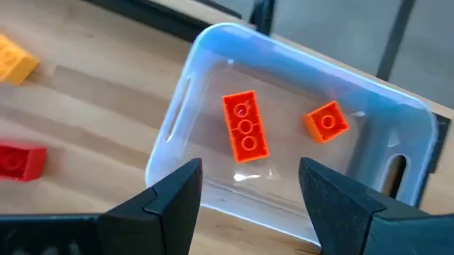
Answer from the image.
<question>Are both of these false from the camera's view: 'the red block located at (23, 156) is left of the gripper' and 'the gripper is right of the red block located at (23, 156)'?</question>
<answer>no</answer>
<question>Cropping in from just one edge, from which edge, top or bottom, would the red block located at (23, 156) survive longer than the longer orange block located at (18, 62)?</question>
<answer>top</answer>
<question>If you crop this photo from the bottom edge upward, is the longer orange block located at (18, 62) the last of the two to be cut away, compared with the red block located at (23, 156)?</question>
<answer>yes</answer>
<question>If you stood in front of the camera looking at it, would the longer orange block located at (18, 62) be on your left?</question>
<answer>no</answer>
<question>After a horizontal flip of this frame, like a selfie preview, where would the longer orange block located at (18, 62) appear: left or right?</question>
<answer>right</answer>
